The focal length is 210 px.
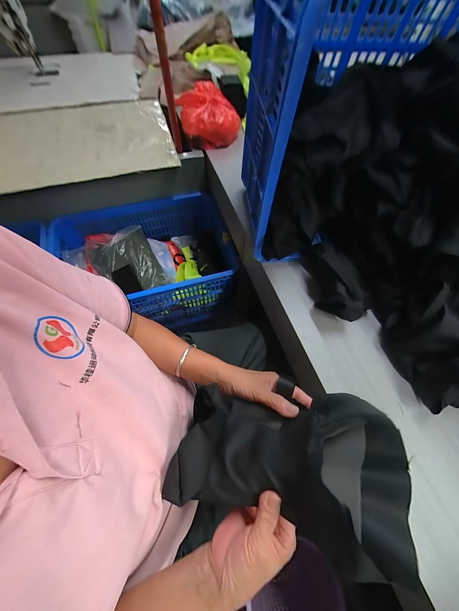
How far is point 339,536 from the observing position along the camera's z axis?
18.4cm

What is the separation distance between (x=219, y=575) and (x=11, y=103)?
1493 millimetres

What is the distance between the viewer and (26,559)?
14.3cm

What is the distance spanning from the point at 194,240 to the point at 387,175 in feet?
2.437

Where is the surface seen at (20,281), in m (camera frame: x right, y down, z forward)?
(-0.178, -0.021, 0.181)

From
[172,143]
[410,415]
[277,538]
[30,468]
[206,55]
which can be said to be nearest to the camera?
[30,468]

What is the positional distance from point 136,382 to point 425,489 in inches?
19.73

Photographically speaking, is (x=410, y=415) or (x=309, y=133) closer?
(x=309, y=133)

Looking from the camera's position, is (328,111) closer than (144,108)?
Yes

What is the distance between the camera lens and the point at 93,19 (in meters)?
1.184

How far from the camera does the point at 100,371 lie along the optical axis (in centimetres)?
22.4

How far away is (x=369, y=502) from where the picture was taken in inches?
7.82

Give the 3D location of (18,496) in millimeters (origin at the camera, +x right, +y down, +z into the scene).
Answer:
(-143, 130, 144)

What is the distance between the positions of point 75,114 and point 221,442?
112.4 centimetres

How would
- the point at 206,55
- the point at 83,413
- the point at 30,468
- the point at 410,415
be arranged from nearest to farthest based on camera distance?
the point at 30,468
the point at 83,413
the point at 410,415
the point at 206,55

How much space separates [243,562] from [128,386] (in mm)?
220

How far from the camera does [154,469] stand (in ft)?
0.837

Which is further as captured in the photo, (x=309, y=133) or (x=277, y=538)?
(x=309, y=133)

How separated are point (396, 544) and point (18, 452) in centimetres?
30.1

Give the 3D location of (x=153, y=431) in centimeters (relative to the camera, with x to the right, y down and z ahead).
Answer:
(-9.5, 15.7, 26.5)

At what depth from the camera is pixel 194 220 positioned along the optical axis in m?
0.894

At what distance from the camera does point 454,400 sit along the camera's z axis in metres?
0.385

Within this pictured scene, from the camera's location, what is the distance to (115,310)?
1.040 feet
